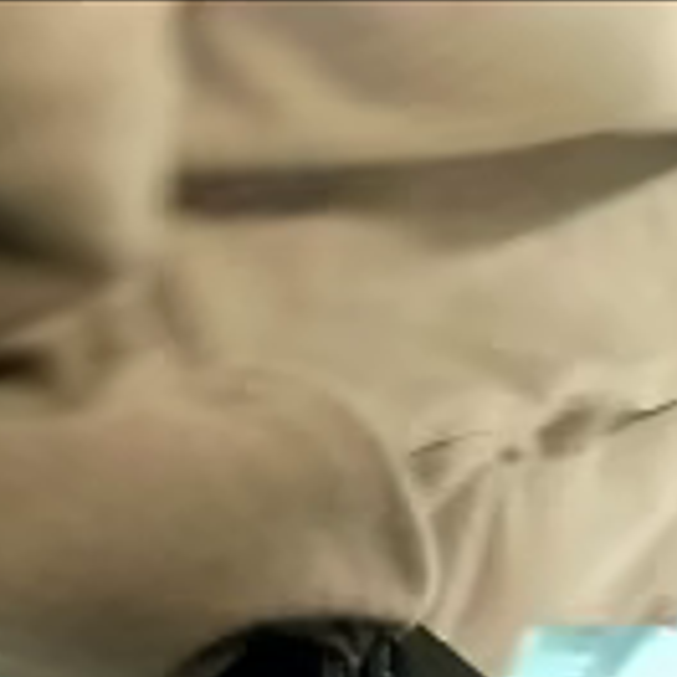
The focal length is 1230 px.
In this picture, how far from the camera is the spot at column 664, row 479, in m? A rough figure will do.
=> I'd say 0.36 m.
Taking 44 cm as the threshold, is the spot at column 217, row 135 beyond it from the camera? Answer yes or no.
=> No.
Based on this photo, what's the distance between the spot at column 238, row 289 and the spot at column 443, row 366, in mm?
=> 68 mm
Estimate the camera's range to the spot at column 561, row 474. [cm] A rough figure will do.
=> I'd estimate 31 cm.
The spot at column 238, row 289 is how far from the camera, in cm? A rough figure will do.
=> It's roughly 21 cm from the lens.
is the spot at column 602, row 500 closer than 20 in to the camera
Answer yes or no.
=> Yes.
